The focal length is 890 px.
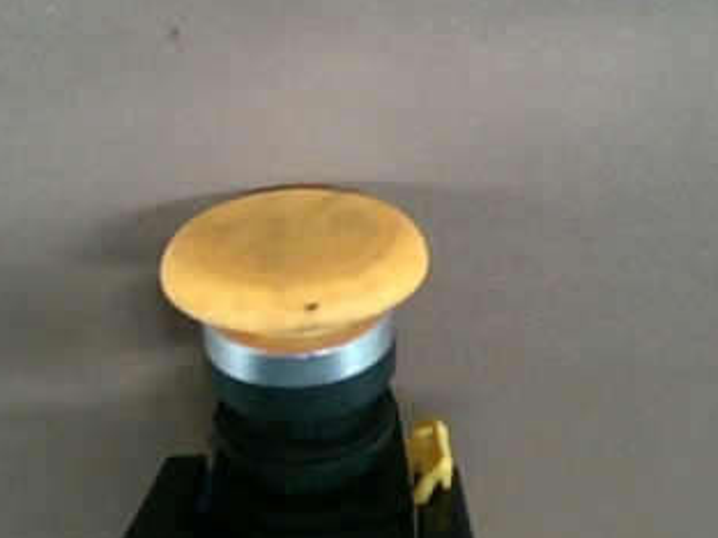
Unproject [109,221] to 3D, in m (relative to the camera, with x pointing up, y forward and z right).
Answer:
(0.008, 0.144, -0.040)

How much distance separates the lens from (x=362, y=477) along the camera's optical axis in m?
0.139

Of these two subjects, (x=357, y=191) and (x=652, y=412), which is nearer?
(x=357, y=191)

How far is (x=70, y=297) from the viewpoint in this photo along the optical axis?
0.148 m

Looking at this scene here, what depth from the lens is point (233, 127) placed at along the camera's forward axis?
13.9 cm

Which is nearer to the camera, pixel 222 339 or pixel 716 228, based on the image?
pixel 222 339

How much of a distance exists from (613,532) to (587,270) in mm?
59

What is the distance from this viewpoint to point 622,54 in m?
0.140

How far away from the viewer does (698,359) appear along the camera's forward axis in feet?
0.544

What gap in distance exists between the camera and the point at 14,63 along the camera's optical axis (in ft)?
0.432

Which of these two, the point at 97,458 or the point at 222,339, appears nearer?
the point at 222,339

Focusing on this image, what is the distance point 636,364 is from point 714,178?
37mm

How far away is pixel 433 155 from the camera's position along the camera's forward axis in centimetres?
14.4

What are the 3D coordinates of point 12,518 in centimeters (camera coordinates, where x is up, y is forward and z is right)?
(-4.5, 16.6, -6.3)

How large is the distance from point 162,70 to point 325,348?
49 millimetres

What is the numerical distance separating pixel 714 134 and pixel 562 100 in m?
0.028

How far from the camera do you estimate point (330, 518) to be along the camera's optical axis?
0.442 ft

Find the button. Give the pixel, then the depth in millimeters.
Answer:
(295, 341), 125 millimeters
